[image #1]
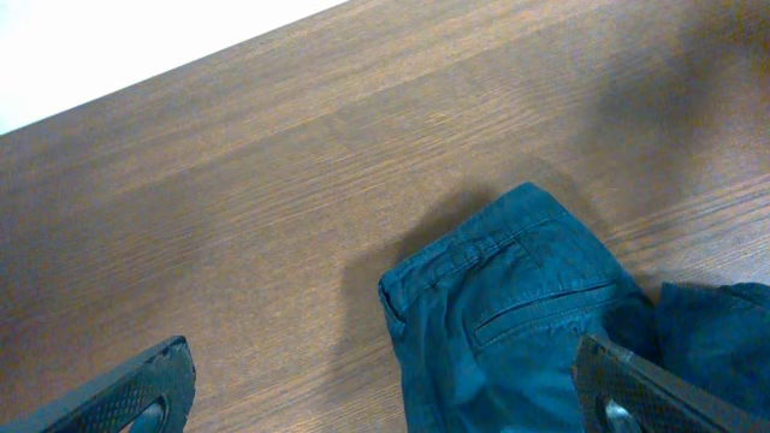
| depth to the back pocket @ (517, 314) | 0.304 m |
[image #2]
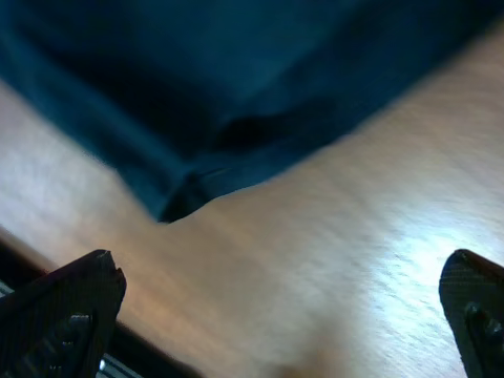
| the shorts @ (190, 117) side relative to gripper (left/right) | Left |
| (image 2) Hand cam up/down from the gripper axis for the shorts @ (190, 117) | Up |
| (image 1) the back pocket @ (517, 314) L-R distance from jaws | Right: 0.102 m |
